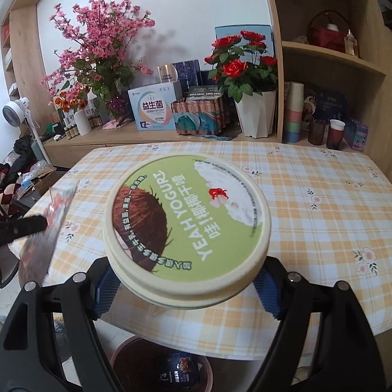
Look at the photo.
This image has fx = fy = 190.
> distance from camera to the spot at (219, 288)? Tell me briefly.
6.4 centimeters or so.
> Quick one: depth of the bench at (337, 217)? Tell me briefly.
Maybe 30.5 centimeters.
> Depth of the spot at (123, 196) from the viewer? Tell me briefly.
About 8.5 centimeters from the camera.
> Is distance camera to the spot at (130, 181) smaller than 3.7 centimeters? Yes or no?
no
> Please report the distance between the lens and the yogurt tub at (186, 229). Tell me briefly.
It's 7.7 centimeters away.
> What is the distance between the camera and the spot at (174, 253)? Tell me briefly.
Around 7.0 centimeters.
